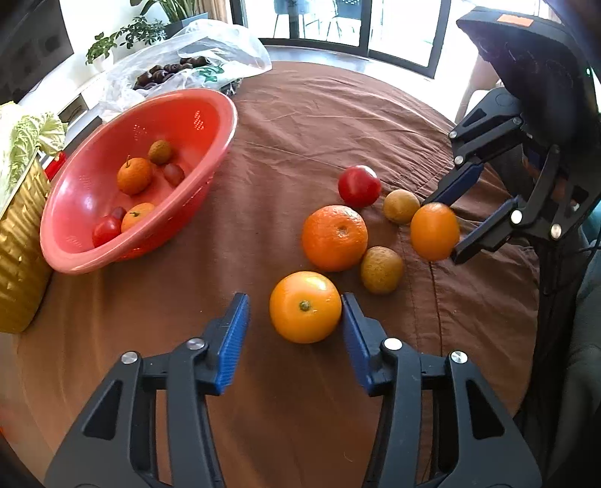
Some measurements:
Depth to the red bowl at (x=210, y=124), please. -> 0.172 m
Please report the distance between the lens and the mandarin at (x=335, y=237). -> 0.122 m
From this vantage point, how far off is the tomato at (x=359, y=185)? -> 0.151 m
